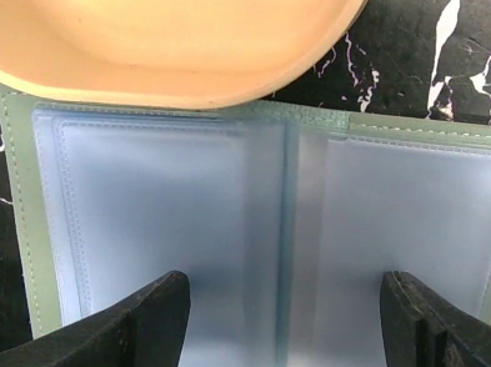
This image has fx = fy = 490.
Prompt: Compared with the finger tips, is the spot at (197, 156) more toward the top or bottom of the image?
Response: top

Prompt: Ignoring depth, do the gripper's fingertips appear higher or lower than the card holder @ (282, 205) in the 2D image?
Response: lower

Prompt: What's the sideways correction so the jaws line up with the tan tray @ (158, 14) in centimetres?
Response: left 3.1 cm

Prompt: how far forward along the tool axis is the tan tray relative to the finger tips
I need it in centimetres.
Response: around 4.3 cm

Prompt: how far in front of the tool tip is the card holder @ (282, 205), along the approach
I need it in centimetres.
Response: around 1.6 cm

